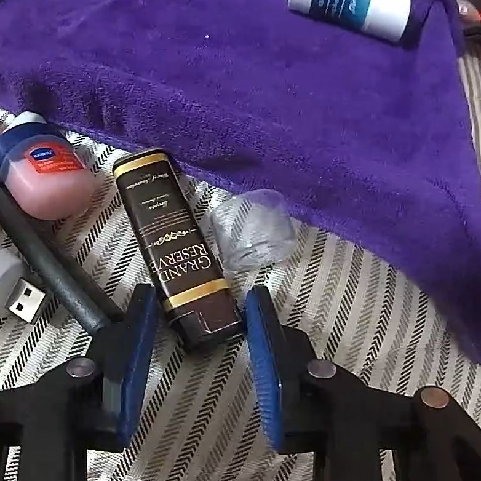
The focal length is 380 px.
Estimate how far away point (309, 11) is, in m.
0.210
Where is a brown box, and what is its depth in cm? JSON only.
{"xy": [176, 250], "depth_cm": 12.5}
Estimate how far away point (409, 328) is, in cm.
11.9
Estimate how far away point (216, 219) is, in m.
0.143
